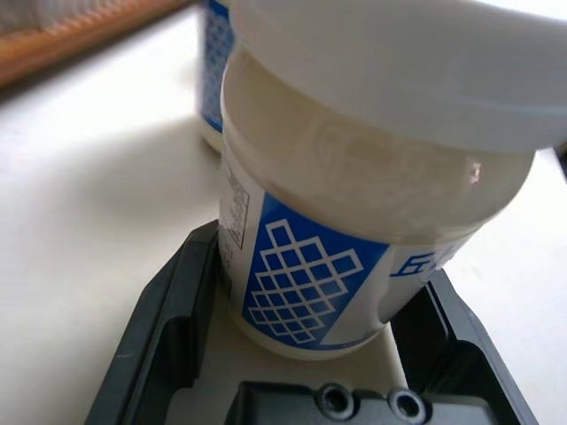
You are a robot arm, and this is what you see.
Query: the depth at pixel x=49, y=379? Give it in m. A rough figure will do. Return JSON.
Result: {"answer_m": 0.09}
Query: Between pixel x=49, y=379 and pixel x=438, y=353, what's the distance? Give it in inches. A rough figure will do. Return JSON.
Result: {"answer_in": 4}
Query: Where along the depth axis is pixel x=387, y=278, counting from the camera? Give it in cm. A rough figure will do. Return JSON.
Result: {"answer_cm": 7}
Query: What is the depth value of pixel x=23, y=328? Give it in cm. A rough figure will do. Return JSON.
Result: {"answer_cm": 9}
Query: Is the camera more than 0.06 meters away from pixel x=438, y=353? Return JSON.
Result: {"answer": true}
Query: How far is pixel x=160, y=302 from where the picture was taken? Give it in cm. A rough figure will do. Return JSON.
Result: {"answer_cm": 7}
